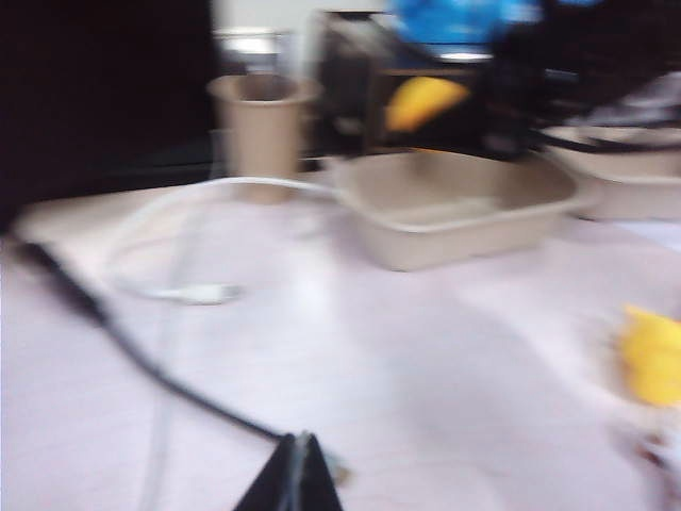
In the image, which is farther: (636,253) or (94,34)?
(636,253)

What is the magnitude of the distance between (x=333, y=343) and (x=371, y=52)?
23.7 cm

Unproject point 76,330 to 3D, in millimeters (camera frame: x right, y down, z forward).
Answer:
(-163, 44, 290)

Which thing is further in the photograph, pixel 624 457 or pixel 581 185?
pixel 581 185

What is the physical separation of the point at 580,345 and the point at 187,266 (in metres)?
0.265

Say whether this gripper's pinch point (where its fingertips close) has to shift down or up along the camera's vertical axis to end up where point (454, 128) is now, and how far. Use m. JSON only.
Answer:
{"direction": "up", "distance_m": 0.117}

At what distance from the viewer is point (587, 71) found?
0.816 feet

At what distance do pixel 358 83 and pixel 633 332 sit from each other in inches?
11.09

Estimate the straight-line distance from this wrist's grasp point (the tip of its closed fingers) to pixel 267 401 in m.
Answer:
0.167

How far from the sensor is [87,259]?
1.136ft

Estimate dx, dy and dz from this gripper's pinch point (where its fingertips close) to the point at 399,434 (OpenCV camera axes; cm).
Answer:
(3.4, 5.1, 14.6)

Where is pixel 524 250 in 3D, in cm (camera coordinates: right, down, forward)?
(13.6, -0.5, 37.9)

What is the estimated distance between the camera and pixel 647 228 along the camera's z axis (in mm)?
414

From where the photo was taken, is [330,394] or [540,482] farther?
[330,394]

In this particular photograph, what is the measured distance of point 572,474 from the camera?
0.227 m

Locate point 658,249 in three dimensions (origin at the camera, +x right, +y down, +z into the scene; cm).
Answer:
(24.7, -0.6, 38.8)

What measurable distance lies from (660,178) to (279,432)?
350 mm

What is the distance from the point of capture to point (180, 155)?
454mm

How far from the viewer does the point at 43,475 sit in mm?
217

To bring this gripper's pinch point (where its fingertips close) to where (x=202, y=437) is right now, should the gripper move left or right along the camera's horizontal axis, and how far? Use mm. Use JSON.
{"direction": "left", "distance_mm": 62}

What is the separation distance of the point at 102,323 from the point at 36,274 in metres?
0.077

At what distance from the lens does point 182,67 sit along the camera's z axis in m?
0.366

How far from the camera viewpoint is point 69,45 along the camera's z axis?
0.296 m

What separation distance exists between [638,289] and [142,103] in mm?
381

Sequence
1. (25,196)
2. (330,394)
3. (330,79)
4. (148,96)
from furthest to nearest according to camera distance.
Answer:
(330,79), (148,96), (25,196), (330,394)

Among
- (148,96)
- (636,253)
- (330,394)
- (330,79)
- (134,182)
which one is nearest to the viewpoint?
(330,394)

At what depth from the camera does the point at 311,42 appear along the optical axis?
0.532m
